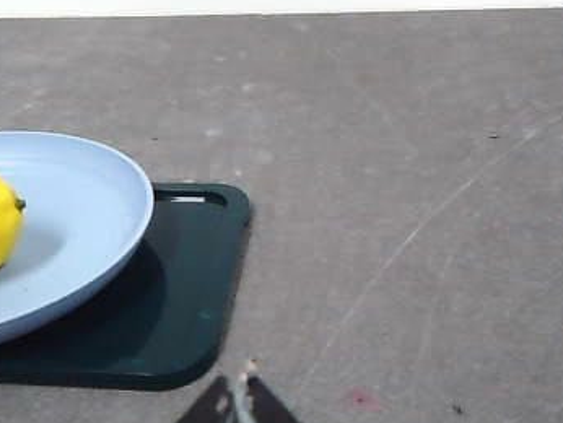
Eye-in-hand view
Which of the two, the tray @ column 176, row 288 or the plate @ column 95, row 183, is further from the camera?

the plate

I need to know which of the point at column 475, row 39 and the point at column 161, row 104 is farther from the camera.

the point at column 475, row 39

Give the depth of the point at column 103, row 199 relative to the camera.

about 39.4 centimetres

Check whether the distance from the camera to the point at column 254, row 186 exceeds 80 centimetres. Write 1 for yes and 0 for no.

0

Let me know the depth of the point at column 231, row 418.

about 10.9 centimetres

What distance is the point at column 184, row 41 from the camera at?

about 68.6 centimetres

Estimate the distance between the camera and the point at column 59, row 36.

about 70.6 centimetres

